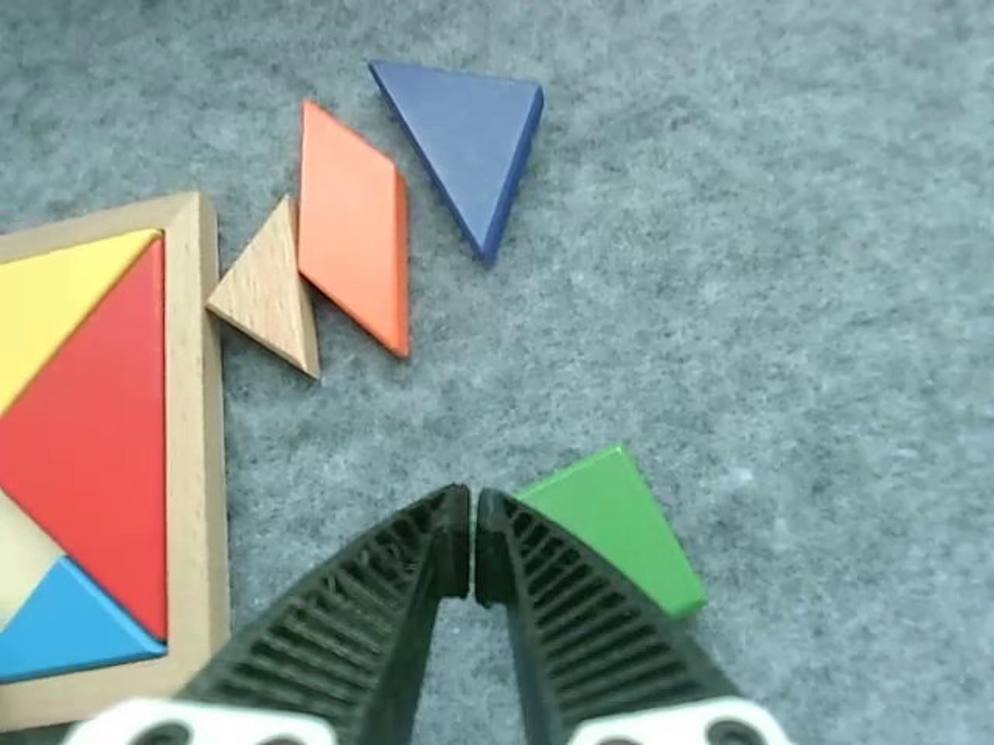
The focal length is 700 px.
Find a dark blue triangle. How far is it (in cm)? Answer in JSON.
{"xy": [466, 134], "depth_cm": 16.9}
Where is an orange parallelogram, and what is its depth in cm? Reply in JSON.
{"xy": [353, 227], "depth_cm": 16.8}
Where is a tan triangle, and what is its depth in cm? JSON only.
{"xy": [272, 295], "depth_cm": 16.6}
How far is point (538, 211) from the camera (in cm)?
17.3
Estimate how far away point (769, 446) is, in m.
0.15
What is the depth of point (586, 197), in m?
0.17
